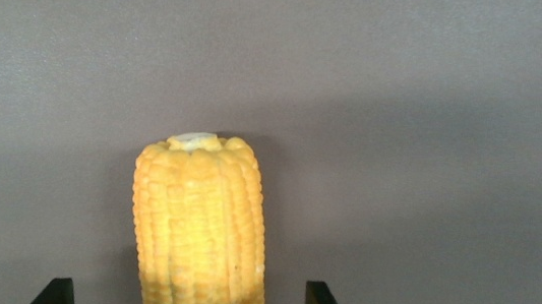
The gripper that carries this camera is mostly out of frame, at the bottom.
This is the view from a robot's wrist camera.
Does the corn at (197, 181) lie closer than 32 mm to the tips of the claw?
no

